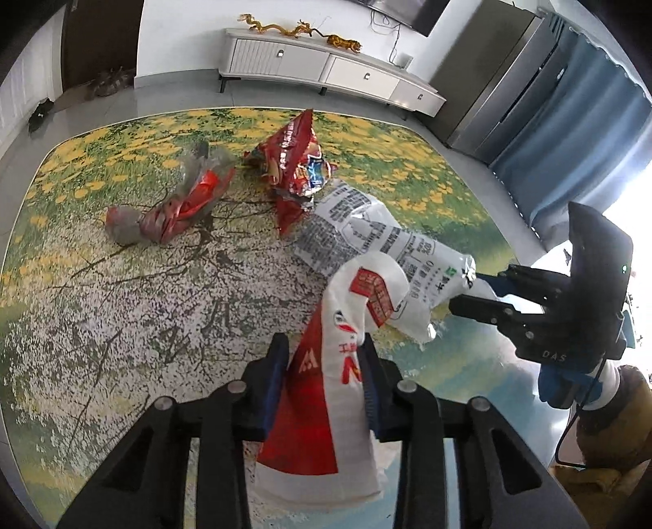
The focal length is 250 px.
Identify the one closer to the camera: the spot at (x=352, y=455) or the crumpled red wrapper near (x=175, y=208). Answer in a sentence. The spot at (x=352, y=455) sits closer.
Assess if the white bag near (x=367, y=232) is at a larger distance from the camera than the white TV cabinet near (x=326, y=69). no
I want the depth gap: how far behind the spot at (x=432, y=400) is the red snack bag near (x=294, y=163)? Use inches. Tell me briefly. 3.4in, approximately.
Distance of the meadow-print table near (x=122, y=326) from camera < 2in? no
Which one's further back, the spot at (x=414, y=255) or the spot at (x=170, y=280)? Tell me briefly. The spot at (x=414, y=255).
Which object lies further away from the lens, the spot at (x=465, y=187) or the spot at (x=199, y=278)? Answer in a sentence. It's the spot at (x=465, y=187).
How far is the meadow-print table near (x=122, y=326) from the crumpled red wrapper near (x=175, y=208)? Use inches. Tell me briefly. ~3.1in
